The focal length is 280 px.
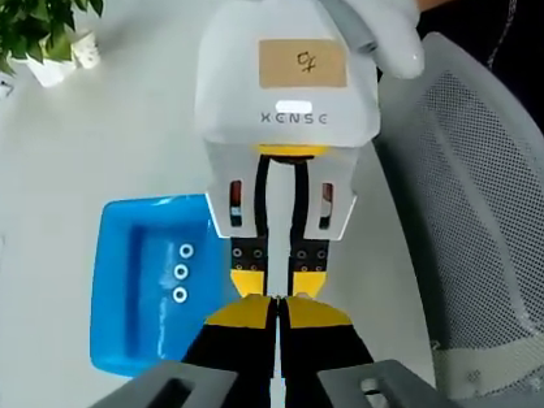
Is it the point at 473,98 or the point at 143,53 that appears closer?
the point at 473,98

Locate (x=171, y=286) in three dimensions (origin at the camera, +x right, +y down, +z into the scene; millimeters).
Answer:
(-101, 85, 255)

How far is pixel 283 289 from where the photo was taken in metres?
0.257

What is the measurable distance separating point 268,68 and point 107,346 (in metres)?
0.261

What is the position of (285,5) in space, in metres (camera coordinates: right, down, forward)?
(0.004, -0.061, 0.069)

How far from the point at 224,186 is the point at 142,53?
49.7cm

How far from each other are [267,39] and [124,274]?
269 mm

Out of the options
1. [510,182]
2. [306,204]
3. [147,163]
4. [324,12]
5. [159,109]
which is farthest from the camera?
[159,109]

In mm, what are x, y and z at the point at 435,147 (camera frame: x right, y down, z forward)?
(195, -63, 281)

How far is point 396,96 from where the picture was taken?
1.026 ft

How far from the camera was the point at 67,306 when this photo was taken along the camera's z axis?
240 millimetres

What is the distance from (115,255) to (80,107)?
338 millimetres

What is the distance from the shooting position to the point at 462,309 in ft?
0.734

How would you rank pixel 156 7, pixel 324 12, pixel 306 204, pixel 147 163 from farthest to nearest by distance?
pixel 156 7, pixel 147 163, pixel 306 204, pixel 324 12

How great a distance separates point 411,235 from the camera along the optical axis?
306 millimetres

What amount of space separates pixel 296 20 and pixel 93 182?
0.356 meters

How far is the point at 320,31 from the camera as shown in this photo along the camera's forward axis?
67 millimetres

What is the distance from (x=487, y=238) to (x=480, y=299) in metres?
0.063

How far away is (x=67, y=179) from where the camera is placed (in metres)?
0.321

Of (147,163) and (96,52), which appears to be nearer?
(147,163)

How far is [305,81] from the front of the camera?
0.069 m

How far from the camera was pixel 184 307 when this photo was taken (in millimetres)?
246

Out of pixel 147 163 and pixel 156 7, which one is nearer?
pixel 147 163
